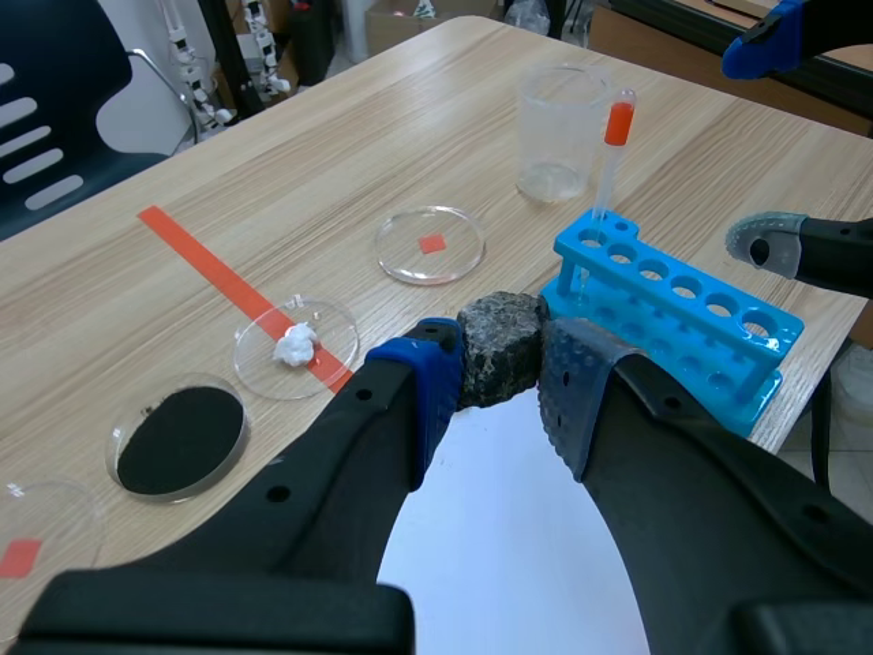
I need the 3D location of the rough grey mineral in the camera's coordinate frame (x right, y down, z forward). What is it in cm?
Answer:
(1.6, -0.3, 14.4)
